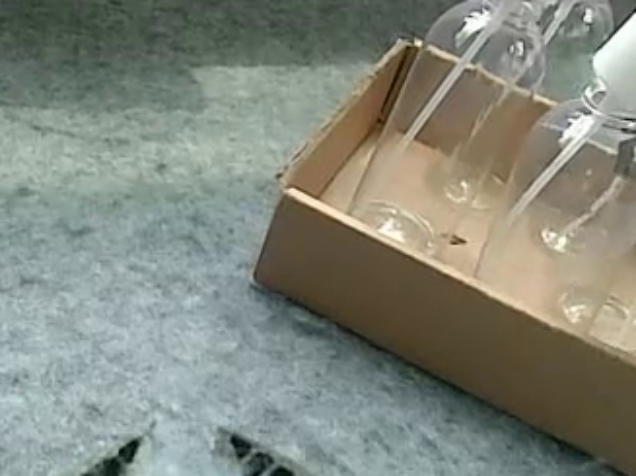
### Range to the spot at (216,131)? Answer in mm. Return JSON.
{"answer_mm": 387}

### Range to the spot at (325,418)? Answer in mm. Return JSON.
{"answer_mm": 276}

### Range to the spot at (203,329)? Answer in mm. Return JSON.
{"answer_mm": 290}

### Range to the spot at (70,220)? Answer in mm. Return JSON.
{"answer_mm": 312}

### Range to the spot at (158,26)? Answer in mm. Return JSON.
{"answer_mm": 444}

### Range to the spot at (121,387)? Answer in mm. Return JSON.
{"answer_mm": 259}

